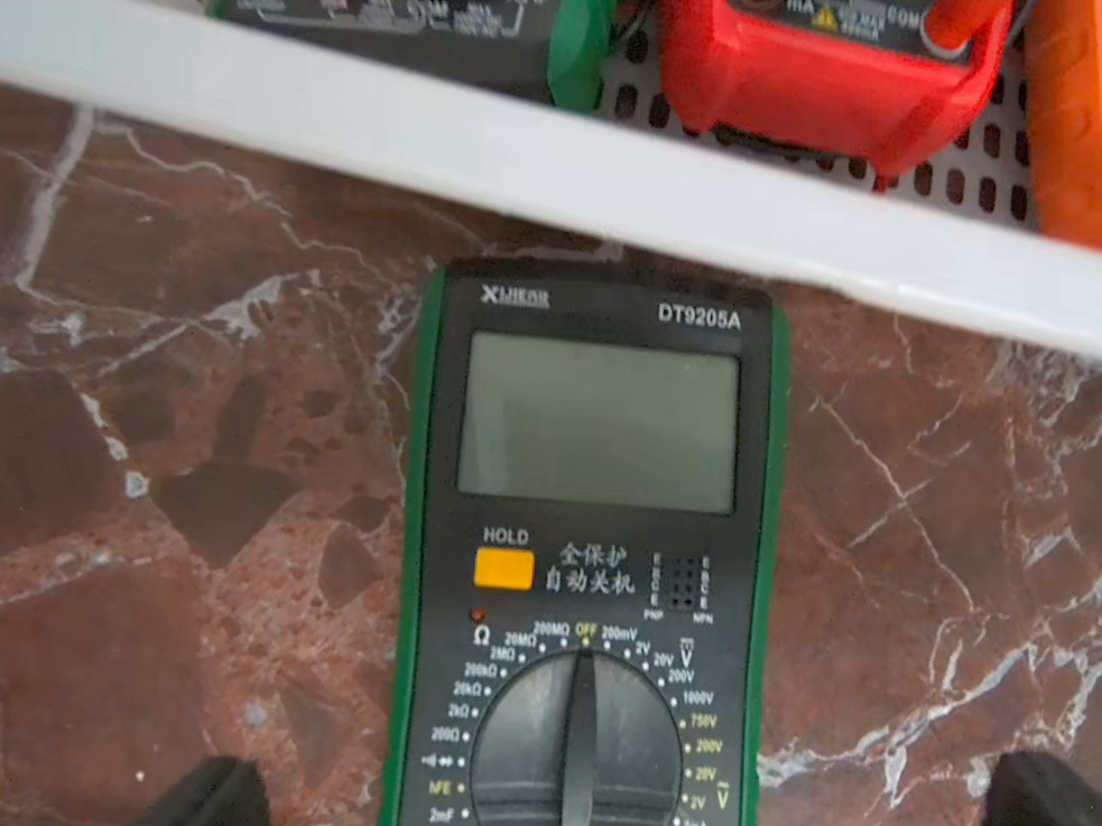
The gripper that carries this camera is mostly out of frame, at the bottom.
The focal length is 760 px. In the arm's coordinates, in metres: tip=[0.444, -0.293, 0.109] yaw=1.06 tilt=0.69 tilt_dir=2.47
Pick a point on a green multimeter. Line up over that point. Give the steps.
Green multimeter: at (583, 630)
Spot straight below the gripper: (583, 692)
Gap right in the picture ≈ -0.001 m
Gap up in the picture ≈ 0.011 m
Picture right, in the arm's axes = (cos(yaw), sin(yaw)) = (cos(1.06), sin(1.06)) = (0.489, 0.872)
Picture up, in the arm's axes = (-sin(yaw), cos(yaw)) = (-0.872, 0.489)
Move = gap right × picture right + gap up × picture up = -0.001 × (0.489, 0.872) + 0.011 × (-0.872, 0.489) = (-0.010, 0.005) m
New position = tip + move = (0.444, -0.293) + (-0.010, 0.005) = (0.434, -0.288) m
Length of the move = √((-0.010)² + 0.005²) = 0.011 m
Lined up already (within 0.02 m)? 0.011 < 0.02, so yes
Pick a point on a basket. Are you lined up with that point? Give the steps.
Basket: at (369, 111)
Spot straight below the gripper: (583, 692)
Gap right in the picture ≈ -0.035 m
Gap up in the picture ≈ 0.078 m
Picture right, in the arm's axes = (cos(yaw), sin(yaw)) = (cos(1.06), sin(1.06)) = (0.489, 0.872)
Picture up, in the arm's axes = (-sin(yaw), cos(yaw)) = (-0.872, 0.489)
Move = gap right × picture right + gap up × picture up = -0.035 × (0.489, 0.872) + 0.078 × (-0.872, 0.489) = (-0.085, 0.008) m
New position = tip + move = (0.444, -0.293) + (-0.085, 0.008) = (0.359, -0.285) m
Length of the move = √((-0.085)² + 0.008²) = 0.085 m
Lined up (within 0.02 m)? 0.085 ≥ 0.02, so no
